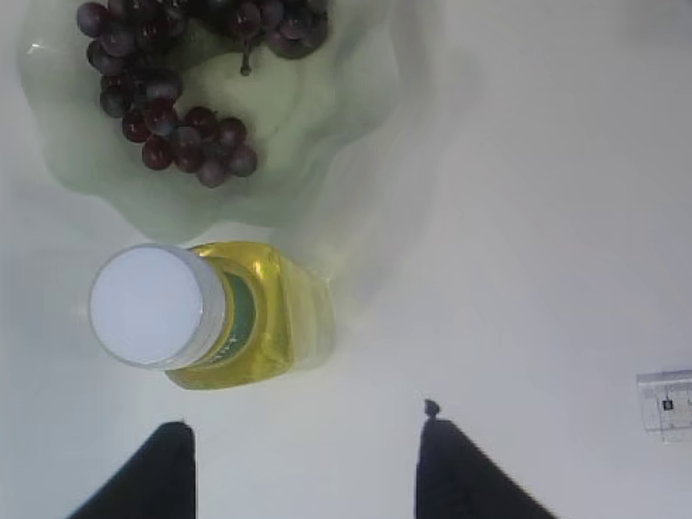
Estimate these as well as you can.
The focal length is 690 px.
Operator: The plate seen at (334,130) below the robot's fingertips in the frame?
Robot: No.
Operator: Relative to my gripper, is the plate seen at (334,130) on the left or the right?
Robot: Right!
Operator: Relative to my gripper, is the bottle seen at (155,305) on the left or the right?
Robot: Left!
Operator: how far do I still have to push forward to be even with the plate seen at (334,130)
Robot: Estimated 30.4 centimetres.
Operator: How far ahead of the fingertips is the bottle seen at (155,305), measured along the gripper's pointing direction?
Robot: 9.9 centimetres from the fingertips.
